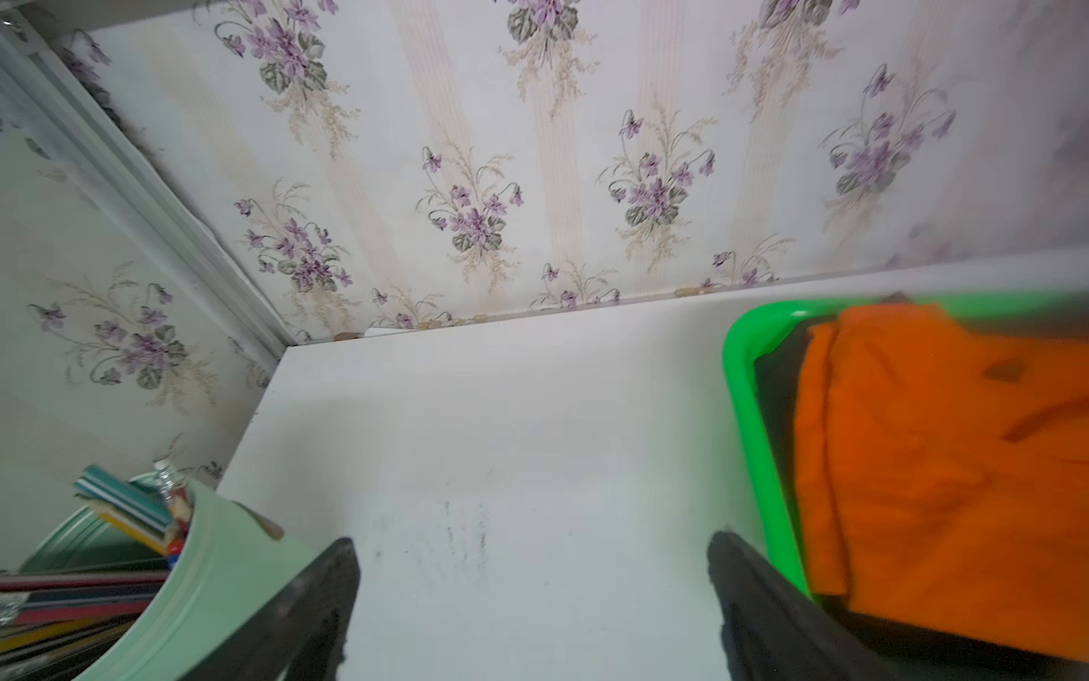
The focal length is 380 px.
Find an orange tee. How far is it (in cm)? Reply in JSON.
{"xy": [943, 419], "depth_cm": 27.3}
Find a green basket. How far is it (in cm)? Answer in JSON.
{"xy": [758, 332], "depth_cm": 31.7}
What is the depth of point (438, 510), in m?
0.357
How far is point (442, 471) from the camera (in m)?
0.382
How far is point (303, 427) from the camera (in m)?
0.444
